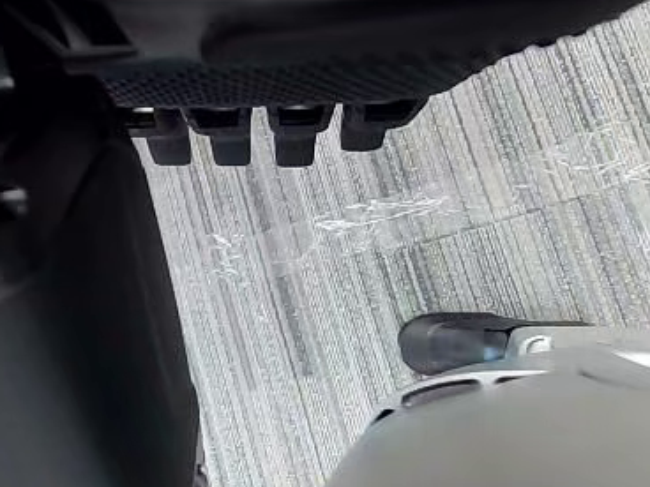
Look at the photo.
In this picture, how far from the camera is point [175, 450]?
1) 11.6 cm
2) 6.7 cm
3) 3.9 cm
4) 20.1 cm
2
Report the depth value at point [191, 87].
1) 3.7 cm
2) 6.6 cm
2
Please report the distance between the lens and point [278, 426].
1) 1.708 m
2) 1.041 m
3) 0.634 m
3
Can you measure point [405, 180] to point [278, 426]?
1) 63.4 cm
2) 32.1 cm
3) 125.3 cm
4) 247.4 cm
2
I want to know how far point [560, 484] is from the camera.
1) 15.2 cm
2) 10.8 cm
1
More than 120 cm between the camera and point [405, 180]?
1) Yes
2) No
2
